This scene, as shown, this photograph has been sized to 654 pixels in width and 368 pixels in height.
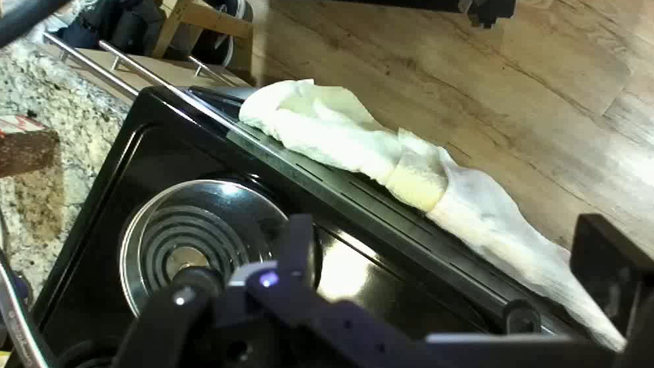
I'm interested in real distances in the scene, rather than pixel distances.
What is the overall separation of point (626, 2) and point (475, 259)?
1.06 metres

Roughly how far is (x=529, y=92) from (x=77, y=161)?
1138 mm

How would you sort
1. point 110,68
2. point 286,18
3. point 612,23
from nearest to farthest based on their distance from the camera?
point 110,68 < point 612,23 < point 286,18

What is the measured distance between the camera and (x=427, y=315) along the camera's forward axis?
51.7cm

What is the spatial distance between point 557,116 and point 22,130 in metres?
1.24

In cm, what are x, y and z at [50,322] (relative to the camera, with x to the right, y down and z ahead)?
(-33.4, 16.8, 60.4)

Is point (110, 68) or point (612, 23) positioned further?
point (612, 23)

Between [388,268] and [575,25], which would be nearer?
[388,268]

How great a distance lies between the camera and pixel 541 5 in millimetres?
1264

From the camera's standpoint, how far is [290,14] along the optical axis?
56.10 inches

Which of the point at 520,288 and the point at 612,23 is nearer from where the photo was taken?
the point at 520,288

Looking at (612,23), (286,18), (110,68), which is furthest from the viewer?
(286,18)

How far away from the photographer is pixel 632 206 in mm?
1313

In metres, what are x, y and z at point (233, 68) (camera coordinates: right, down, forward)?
(-0.268, -0.331, 1.406)

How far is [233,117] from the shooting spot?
60.4 cm

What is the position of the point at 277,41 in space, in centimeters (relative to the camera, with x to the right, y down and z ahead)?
(-14.7, -42.5, 144.9)

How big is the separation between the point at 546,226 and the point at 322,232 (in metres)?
1.06

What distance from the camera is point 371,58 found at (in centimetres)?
138.9

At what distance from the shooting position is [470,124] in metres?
1.36

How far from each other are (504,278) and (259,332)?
1.618 feet

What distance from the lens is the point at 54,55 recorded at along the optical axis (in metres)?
0.60

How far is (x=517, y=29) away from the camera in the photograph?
1288 millimetres

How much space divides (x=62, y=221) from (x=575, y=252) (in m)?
0.63
